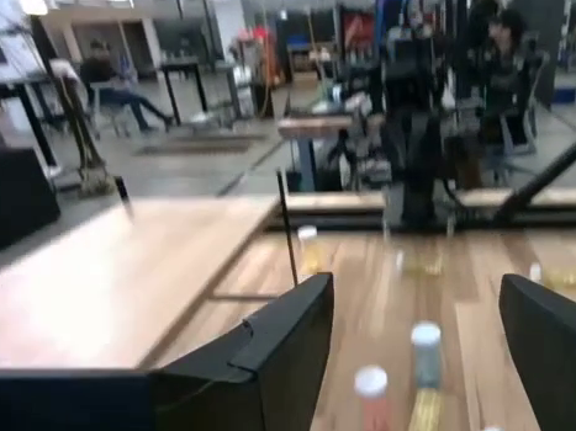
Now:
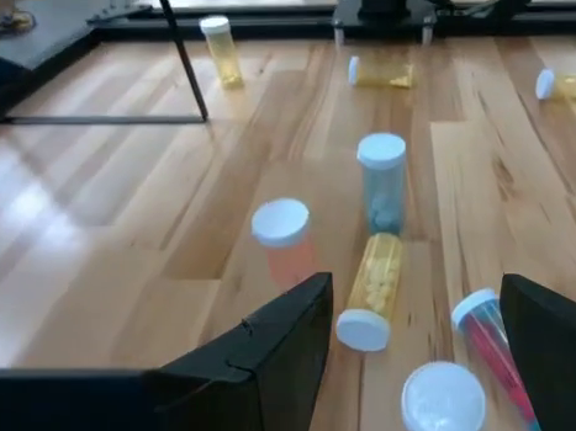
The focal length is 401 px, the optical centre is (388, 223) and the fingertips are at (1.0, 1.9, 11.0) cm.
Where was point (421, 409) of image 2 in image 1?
out of view
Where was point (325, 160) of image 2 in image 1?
[383, 331]
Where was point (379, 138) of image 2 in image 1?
[425, 327]
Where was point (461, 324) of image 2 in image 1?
out of view
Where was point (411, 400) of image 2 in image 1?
out of view
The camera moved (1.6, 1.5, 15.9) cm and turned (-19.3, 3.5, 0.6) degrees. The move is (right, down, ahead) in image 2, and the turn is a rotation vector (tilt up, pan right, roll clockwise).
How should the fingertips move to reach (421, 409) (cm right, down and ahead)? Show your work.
In image 1: out of view, so can't triangulate
Depth by eye ≈ 12.1 cm
Right of the camera = (x - centre x) * depth / focal length = (421 - 388) * 12.1 / 401 = 1.0 cm
Down from the camera = (y - centre y) * depth / focal length = (409 - 223) * 12.1 / 401 = 5.6 cm
From the fingertips = (right, down, depth) - fingertips = (1.0, 5.6, 12.1) - (1.0, 1.9, 11.0) = (0.0, 3.7, 1.1) cm
Is that point where the fingertips would close? no
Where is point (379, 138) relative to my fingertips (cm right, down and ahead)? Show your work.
In image 1: (425, 327)
Lens distortion: small
With the camera's turn undone = (425, 327) rotated by (19.3, -3.5, -0.6) degrees = (400, 189)
Shift in y = 189 - 138 = 51 px
Pixels from centre = 189 - 223 = -34 px
Depth = (focal length * move down - pixels from centre * move ahead) / shift = (401 * 1.5 - (-34) * 15.9) / 51 = (601.5 - (-540.6)) / 51 = 1142.1 / 51 = 22.4 cm
Right of the camera = (x - centre x) * depth / focal length = (379 - 388) * 22.4 / 401 = -0.5 cm
Down from the camera = (y - centre y) * depth / focal length = (138 - 223) * 22.4 / 401 = -4.7 cm
From the fingertips = (right, down, depth) - fingertips = (-0.5, -4.7, 22.4) - (1.0, 1.9, 11.0) = (-1.5, -6.6, 11.4) cm
Is that point where the fingertips would close? no
